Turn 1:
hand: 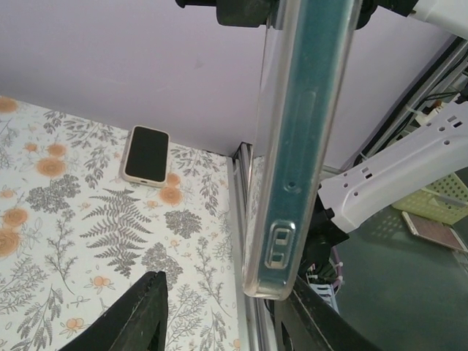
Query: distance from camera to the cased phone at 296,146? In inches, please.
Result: roughly 2.4 in
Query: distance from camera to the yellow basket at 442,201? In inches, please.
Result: roughly 30.0 in
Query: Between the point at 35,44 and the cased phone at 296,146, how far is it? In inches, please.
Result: roughly 26.1 in
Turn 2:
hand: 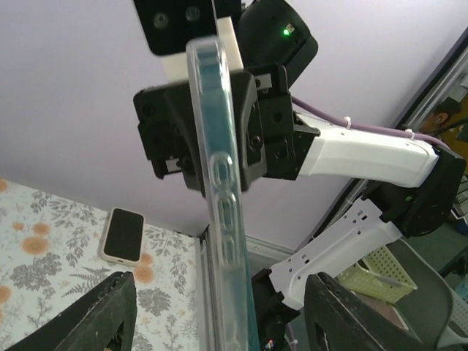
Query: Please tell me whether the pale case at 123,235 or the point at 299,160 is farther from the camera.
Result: the pale case at 123,235
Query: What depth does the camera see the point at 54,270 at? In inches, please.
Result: roughly 20.0 in
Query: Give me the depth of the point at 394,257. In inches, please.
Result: roughly 39.1 in
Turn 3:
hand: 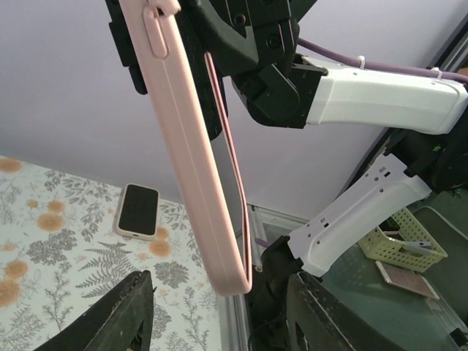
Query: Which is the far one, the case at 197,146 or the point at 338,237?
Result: the point at 338,237
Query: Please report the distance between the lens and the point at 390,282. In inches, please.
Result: roughly 31.0 in
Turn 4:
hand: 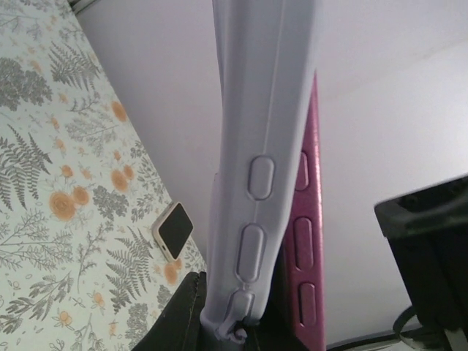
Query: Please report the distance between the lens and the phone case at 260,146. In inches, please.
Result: roughly 1.8 in
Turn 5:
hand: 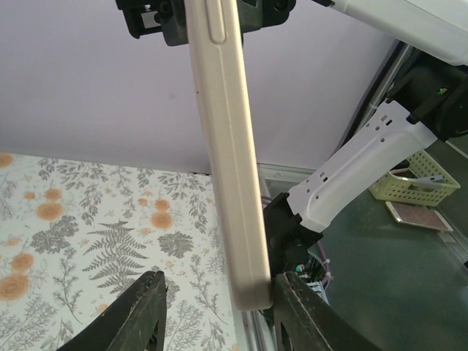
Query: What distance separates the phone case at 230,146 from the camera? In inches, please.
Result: roughly 3.3 in
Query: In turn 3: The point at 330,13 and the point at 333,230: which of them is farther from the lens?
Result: the point at 330,13
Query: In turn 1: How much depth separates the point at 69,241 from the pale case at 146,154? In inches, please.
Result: roughly 6.4 in
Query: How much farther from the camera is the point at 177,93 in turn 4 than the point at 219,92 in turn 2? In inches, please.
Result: 23.8 in
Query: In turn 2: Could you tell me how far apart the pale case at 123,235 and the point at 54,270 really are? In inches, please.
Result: roughly 5.9 in
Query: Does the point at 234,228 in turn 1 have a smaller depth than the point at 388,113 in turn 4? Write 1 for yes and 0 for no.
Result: 1
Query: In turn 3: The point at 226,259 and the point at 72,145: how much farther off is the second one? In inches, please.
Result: roughly 22.8 in
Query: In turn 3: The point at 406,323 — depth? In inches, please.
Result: roughly 27.8 in
